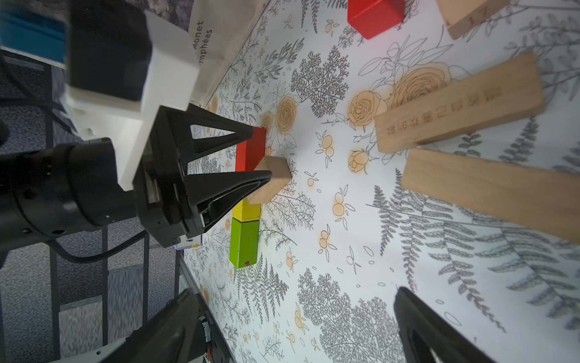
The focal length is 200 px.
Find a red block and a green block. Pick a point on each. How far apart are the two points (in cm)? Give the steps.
Red block: pixel (373, 15), depth ≈ 14.0 cm
Green block: pixel (244, 230), depth ≈ 28.0 cm
Gap across the image ≈ 20.7 cm
Depth gap = 28.0 - 14.0 = 14.0 cm
Total distance = sqrt(gap across the image^2 + depth gap^2) = sqrt(20.7^2 + 14.0^2) = 25.0 cm
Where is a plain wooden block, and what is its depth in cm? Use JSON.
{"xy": [498, 96], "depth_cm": 9.7}
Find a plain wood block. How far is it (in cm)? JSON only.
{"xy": [275, 164], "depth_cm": 23.3}
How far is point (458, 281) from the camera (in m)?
0.12
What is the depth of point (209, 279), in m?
0.46
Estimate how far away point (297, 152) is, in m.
0.23
